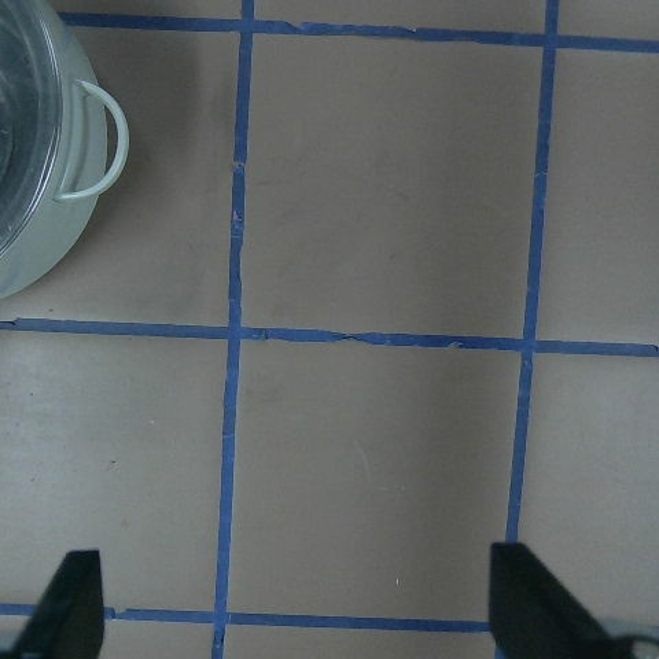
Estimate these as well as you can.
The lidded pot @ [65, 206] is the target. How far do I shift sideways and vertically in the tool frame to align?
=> 125 millimeters left, 110 millimeters up.
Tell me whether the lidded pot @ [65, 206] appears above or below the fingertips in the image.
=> Above.
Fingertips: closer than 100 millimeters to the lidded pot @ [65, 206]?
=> No.
